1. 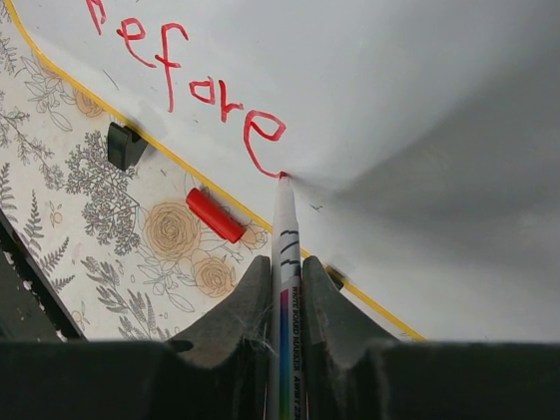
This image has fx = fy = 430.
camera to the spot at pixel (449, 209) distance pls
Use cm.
15.6 centimeters
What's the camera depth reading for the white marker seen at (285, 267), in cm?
13.3 centimeters
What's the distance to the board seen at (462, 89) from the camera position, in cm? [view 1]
12.0 centimeters
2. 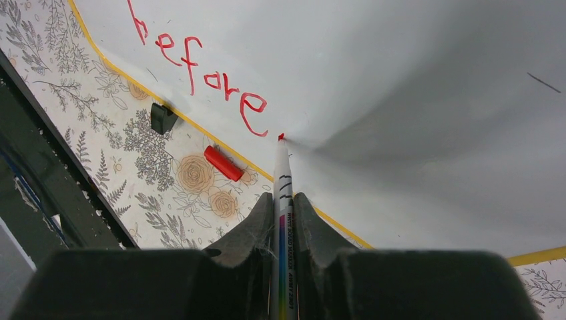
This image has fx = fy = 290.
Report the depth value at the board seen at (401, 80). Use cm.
11.4 centimeters
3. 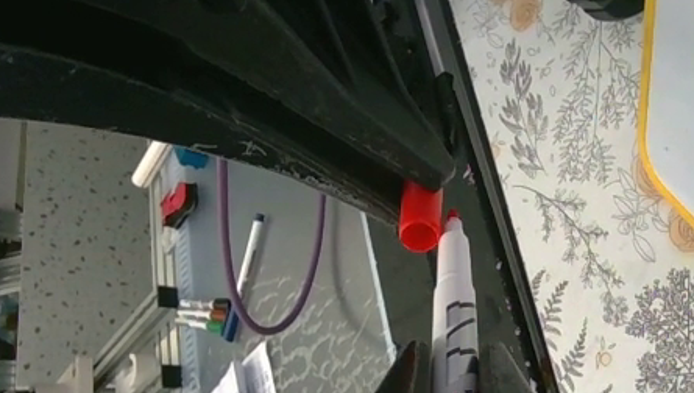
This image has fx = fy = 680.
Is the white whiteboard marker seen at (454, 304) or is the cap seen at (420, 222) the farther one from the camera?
the cap
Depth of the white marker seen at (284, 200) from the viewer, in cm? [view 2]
13.6 centimeters
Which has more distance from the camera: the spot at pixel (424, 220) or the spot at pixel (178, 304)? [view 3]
the spot at pixel (178, 304)
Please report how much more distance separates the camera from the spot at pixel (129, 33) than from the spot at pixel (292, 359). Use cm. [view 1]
8.9 centimeters
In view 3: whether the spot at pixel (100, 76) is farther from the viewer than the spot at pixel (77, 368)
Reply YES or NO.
NO
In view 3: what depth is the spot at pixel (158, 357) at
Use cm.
89.4 centimeters
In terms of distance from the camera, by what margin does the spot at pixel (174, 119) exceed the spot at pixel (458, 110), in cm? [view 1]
9.6 centimeters
